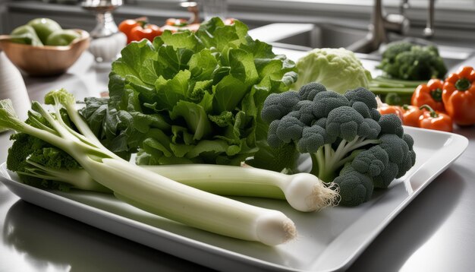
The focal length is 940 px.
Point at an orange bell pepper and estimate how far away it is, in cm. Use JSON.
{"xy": [429, 95], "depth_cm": 165.0}
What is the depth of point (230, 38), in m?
1.34
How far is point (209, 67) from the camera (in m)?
1.26
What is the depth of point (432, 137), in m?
1.41
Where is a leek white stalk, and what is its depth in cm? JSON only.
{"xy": [253, 184], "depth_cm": 118.2}
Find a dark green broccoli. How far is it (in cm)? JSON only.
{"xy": [342, 137], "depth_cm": 119.0}
